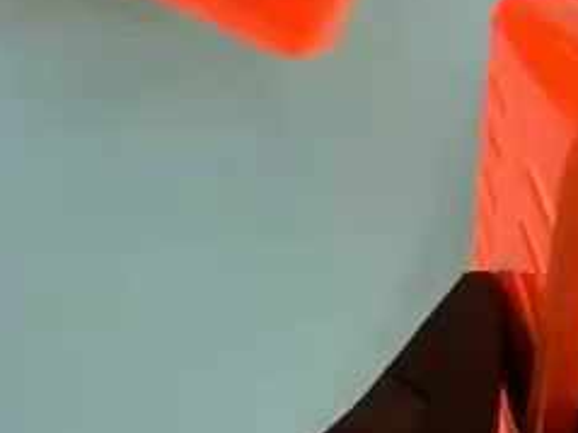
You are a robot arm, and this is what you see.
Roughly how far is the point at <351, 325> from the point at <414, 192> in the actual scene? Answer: Straight-line distance, the point at <351, 325> to the point at <414, 192>: 42 millimetres.
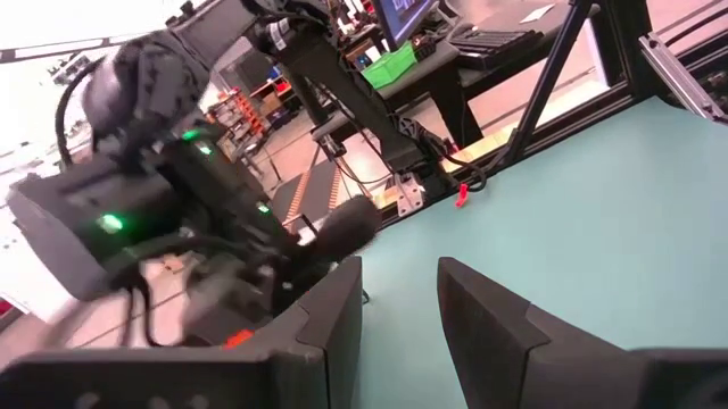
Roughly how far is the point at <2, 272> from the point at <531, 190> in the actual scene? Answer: Straight-line distance, the point at <2, 272> to the point at <531, 190>: 5169 millimetres.
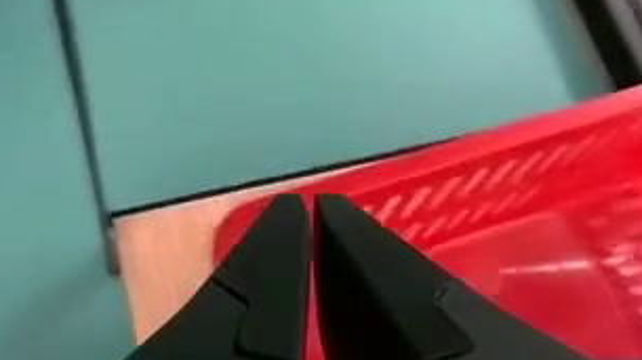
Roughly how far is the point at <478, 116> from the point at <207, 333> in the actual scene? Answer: Straight-line distance, the point at <478, 116> to the point at <207, 333>: 200 millimetres.
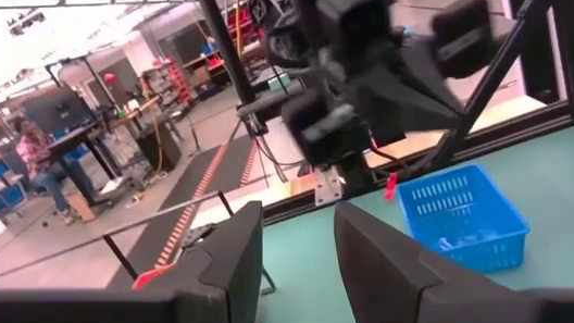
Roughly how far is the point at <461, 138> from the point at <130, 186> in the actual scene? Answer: Straight-line distance, the point at <461, 138> to the point at <130, 186>: 3881 millimetres.
